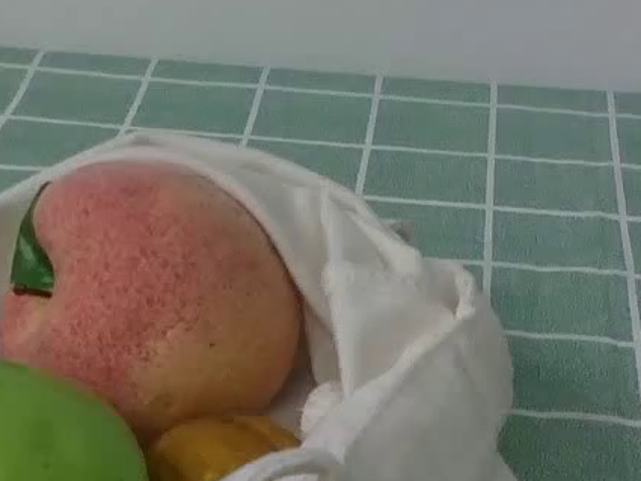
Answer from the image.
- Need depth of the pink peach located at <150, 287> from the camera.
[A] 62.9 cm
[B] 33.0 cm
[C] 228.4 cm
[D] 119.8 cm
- B
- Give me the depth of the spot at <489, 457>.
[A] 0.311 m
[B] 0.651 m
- A
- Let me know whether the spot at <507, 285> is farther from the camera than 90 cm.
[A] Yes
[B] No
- B
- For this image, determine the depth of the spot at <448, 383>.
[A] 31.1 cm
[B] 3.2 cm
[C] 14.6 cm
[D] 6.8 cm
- A
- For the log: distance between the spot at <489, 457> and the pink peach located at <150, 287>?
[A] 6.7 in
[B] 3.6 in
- B
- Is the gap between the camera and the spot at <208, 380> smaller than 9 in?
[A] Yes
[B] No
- B
